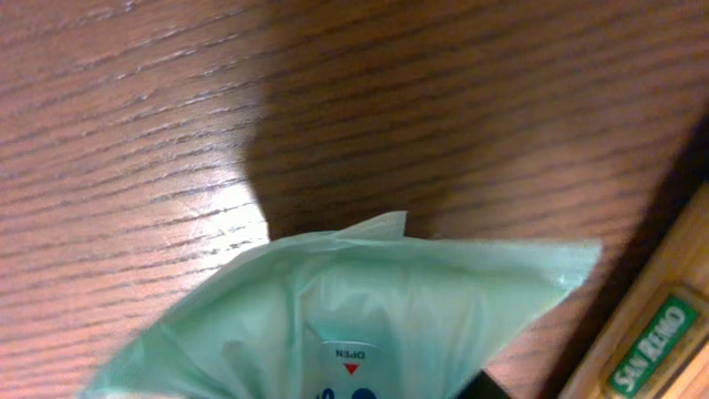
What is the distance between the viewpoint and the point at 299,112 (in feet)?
0.243

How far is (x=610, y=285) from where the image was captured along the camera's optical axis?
0.090 meters

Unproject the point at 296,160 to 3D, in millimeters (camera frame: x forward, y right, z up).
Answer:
(79, -12, 8)

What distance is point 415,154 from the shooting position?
7.7 cm

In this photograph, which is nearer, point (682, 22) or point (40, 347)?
point (682, 22)

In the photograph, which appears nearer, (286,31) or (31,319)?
(286,31)

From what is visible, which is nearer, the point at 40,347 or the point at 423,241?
the point at 423,241

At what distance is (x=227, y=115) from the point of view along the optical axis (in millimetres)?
75

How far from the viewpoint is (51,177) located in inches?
3.26

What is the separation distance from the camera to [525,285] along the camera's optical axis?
88mm

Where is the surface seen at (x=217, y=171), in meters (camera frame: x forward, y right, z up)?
(0.080, -0.030, 0.006)

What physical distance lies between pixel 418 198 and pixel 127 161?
0.216 ft

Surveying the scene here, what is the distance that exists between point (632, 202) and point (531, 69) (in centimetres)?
4.0

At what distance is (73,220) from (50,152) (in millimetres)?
17

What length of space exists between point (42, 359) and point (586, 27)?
0.167 meters

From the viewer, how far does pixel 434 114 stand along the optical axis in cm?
7.3

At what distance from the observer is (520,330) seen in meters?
0.090

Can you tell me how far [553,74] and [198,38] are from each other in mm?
69

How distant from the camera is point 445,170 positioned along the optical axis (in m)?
0.078

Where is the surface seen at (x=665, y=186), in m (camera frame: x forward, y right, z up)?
(0.078, 0.069, 0.002)
